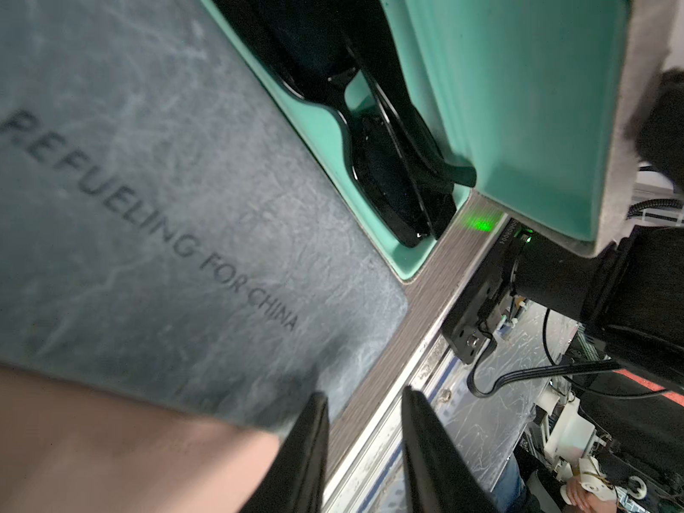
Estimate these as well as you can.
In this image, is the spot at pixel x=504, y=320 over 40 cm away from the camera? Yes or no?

No.

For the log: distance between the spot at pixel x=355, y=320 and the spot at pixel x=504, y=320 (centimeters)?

26.3 cm.

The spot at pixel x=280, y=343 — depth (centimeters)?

8.4 cm.

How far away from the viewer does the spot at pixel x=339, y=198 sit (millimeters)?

79 mm.

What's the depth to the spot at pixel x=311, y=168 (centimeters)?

7.1 cm.

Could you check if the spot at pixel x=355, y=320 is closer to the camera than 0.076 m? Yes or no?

No.

